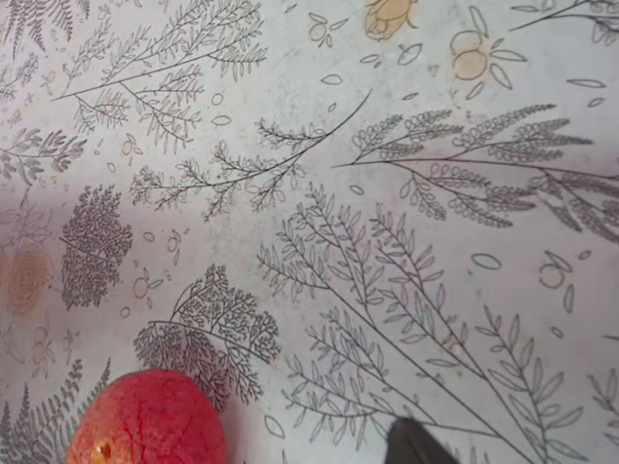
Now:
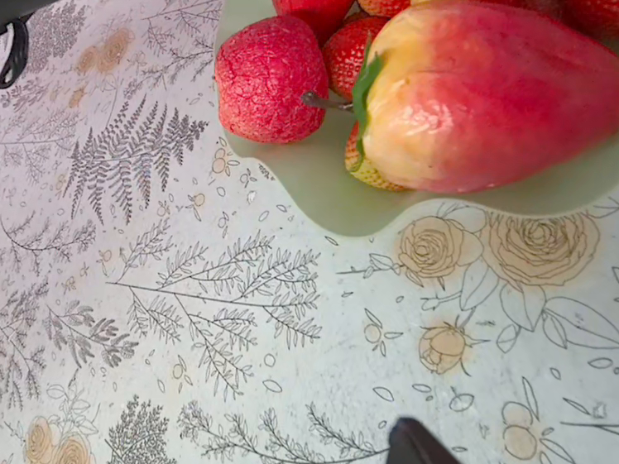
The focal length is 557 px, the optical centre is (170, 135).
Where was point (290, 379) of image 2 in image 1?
[238, 107]
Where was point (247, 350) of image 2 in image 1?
[195, 100]
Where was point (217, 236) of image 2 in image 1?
[158, 13]
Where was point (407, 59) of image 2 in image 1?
out of view
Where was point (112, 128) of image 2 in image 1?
out of view
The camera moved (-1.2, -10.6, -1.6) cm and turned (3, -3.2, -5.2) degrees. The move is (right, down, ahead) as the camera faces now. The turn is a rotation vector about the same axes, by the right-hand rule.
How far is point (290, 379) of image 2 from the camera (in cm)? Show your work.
Match in image 1: (238, 107)
Lens distortion: small, but non-square pixels can throw off triangulation
Depth by eye ≈ 26.9 cm
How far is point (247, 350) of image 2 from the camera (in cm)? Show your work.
Match in image 1: (195, 100)
Lens distortion: small, but non-square pixels can throw off triangulation
Depth by eye ≈ 29.2 cm
